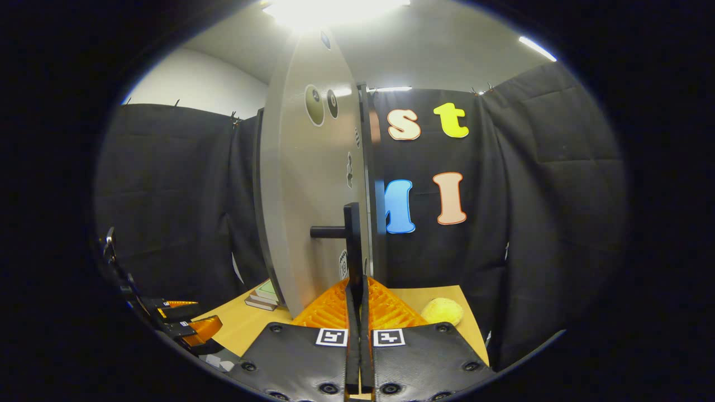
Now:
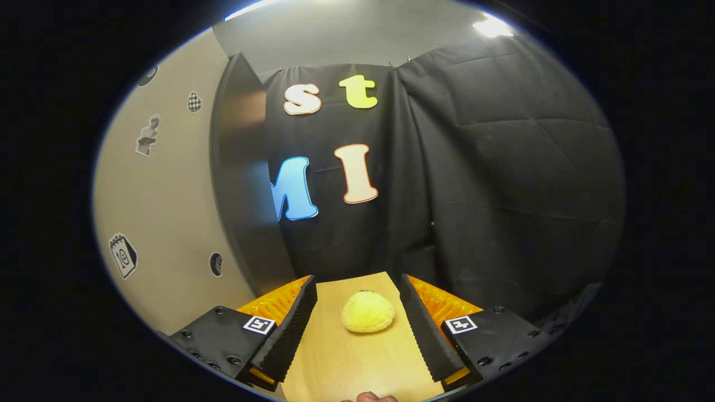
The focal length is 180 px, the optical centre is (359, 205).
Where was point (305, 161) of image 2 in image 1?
[408, 183]
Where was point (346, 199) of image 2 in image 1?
[439, 220]
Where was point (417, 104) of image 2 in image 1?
[503, 135]
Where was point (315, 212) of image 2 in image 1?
[412, 228]
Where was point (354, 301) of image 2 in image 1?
[434, 303]
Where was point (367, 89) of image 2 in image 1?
[459, 118]
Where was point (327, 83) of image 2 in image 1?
[422, 109]
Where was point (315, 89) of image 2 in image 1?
[413, 116]
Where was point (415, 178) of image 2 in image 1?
[498, 206]
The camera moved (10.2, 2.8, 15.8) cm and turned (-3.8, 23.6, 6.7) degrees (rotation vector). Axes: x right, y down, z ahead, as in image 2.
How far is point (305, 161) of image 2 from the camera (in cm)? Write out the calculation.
Same point in image 1: (408, 183)
Lens distortion: too large to triangulate
Depth ≈ 75.0 cm
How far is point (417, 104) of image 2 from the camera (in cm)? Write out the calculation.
Same point in image 1: (503, 135)
Lens distortion: too large to triangulate
Depth ≈ 76.8 cm
